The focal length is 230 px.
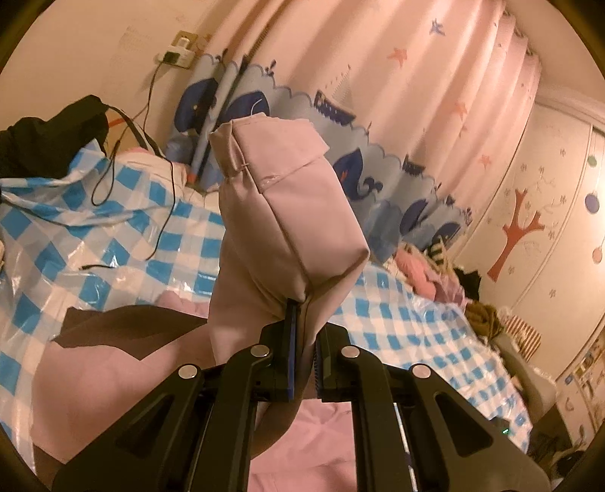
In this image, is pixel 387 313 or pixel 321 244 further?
pixel 387 313

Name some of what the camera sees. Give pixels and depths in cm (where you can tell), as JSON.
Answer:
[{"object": "pink curtain", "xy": [378, 76], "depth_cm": 68.6}, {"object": "charger cable", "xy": [172, 195]}]

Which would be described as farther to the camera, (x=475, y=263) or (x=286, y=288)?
(x=475, y=263)

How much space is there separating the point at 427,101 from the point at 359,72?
333 mm

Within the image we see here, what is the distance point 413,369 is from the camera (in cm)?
6.2

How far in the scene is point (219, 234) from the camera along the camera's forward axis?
1.867 feet

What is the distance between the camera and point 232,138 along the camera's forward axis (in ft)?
0.324

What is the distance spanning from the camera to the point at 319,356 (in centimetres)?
7.8

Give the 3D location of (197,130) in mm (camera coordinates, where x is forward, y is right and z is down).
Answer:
(683, -360, -410)

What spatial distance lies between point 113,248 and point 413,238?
1374 mm

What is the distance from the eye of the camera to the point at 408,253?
1.167 m

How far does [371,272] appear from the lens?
30.40 inches

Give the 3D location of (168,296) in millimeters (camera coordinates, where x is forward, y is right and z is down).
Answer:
(335, -218, 80)

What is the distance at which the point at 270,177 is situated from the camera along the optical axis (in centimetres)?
9.5

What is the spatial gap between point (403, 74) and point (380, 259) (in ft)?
2.764

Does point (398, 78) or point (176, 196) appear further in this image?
point (398, 78)

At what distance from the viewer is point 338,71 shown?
657 millimetres

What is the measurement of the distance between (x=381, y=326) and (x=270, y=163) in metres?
0.662
